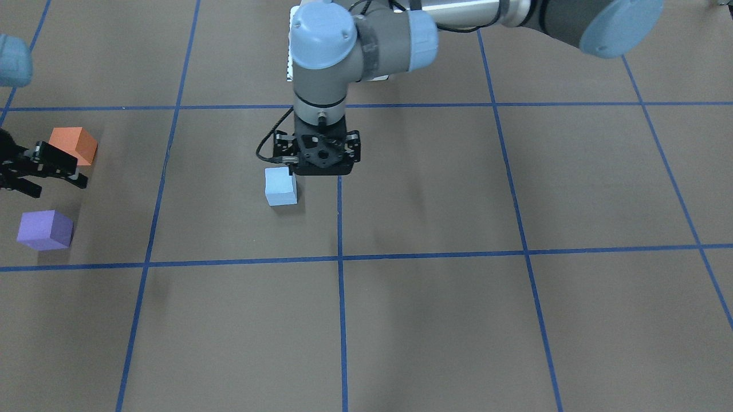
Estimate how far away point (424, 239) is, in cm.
85.9
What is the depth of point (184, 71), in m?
1.018
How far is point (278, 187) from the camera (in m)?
0.844
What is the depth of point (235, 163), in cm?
91.6
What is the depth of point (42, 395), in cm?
70.3
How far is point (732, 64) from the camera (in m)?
1.127
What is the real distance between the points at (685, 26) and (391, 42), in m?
1.211
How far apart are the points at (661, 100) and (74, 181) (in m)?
1.352
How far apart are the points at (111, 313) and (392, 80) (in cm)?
82.5
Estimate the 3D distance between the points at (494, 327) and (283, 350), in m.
0.415
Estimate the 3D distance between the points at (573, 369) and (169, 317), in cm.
78.7
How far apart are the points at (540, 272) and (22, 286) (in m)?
1.053
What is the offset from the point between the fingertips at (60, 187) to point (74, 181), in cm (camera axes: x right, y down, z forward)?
4.5, -0.9, -2.9
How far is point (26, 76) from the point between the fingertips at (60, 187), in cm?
17.8
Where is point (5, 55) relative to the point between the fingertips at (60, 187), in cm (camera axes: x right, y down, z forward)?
0.4, -18.2, -10.6
